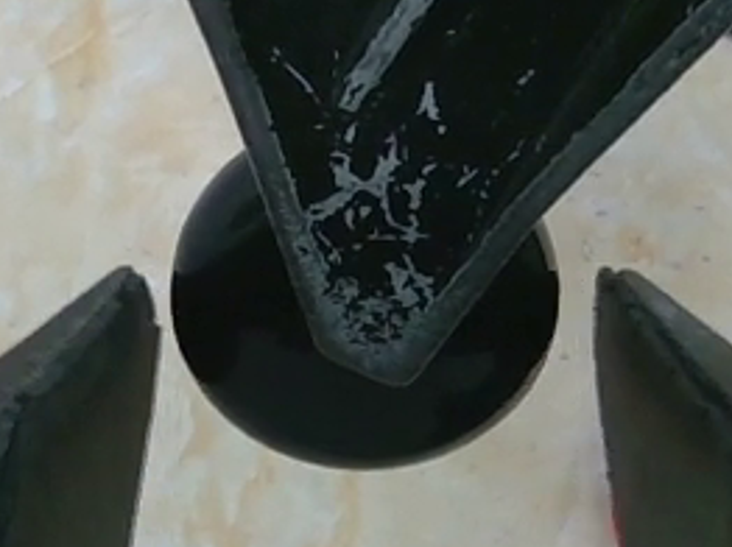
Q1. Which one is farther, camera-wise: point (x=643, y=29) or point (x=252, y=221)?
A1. Point (x=252, y=221) is further.

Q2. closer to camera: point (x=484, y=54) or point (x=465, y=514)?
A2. Point (x=484, y=54) is closer.

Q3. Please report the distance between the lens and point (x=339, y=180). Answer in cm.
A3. Depth: 11 cm.

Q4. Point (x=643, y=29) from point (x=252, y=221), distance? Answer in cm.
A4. Estimated: 5 cm.

